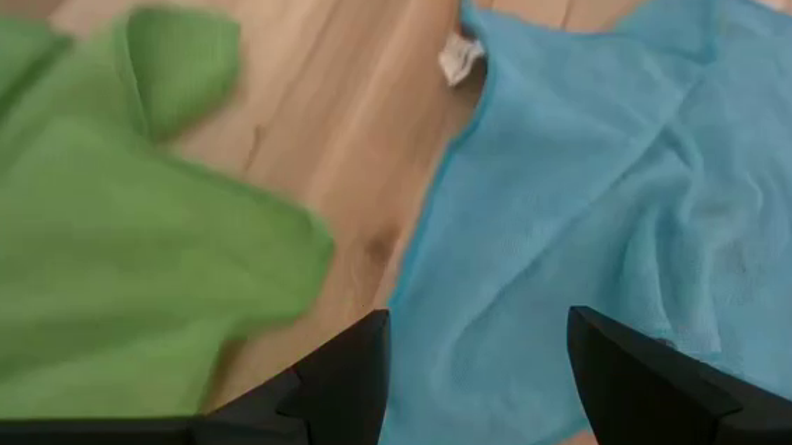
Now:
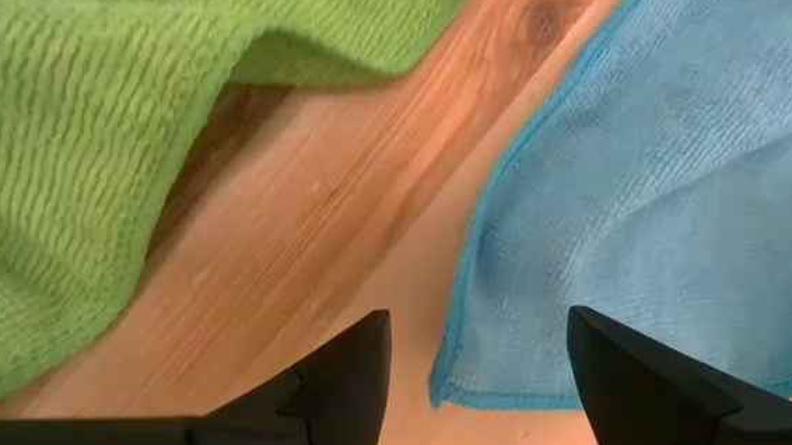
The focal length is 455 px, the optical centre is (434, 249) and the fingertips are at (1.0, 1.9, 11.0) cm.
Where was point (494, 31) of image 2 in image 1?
[352, 265]
